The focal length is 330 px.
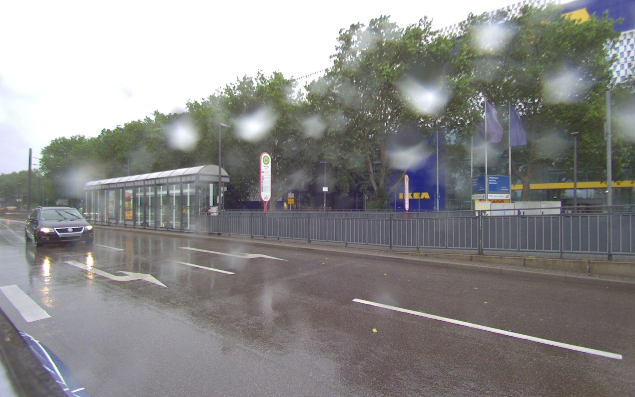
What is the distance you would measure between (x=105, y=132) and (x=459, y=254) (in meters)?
69.8

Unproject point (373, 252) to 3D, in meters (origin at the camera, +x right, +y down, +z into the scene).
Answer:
(1.57, 1.39, 8.53)

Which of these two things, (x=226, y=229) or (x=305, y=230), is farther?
(x=226, y=229)

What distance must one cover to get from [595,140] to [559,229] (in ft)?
88.5

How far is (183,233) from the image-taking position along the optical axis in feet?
50.7

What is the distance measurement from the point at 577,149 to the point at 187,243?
37257 millimetres

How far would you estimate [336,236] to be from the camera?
9.69m

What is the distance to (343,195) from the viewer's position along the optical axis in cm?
4925

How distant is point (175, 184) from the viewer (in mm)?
16966

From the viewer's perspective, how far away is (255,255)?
1212 cm

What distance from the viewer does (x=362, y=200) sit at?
66.7m

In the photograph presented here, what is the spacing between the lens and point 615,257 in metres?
5.85

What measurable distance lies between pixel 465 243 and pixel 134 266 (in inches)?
730

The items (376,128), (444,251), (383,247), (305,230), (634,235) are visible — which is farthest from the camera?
(376,128)

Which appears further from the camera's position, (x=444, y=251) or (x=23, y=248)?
(x=23, y=248)

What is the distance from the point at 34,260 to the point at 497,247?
1192 centimetres

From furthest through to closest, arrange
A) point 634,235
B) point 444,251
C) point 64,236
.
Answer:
point 64,236, point 444,251, point 634,235

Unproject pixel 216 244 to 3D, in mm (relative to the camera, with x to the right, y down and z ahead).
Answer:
(-3443, 1652, 11774)

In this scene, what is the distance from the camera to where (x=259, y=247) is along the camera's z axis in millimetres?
10784

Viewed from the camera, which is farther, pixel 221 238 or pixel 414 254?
pixel 221 238

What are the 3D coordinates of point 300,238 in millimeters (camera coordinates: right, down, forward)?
(-402, 1277, 10606)

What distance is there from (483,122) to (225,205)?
175ft

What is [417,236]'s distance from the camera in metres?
8.09
